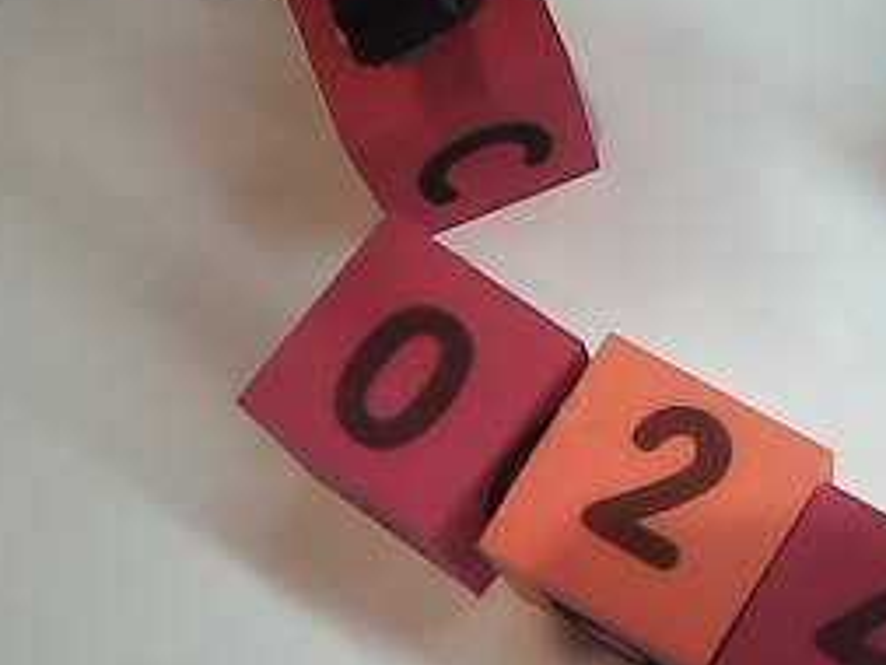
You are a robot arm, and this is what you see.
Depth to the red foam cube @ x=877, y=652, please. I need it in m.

Around 0.291 m.

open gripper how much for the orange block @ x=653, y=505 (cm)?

Around 5.0 cm.

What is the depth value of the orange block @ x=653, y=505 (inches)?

Around 11.9 in.

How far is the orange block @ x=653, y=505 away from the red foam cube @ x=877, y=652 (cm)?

Around 5.0 cm.

